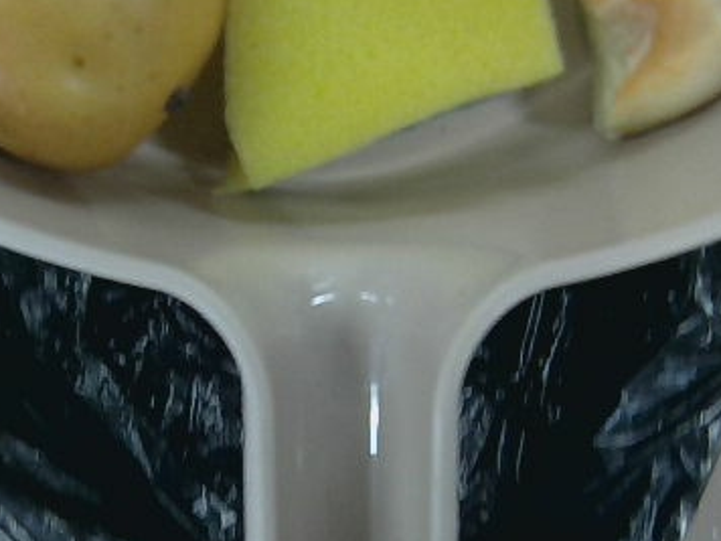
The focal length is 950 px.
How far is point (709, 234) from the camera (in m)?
0.135
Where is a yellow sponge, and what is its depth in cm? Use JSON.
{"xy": [381, 21], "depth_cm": 16.5}
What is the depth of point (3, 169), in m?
0.161
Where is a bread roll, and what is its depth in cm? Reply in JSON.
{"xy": [685, 9], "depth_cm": 16.2}
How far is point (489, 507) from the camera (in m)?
0.365
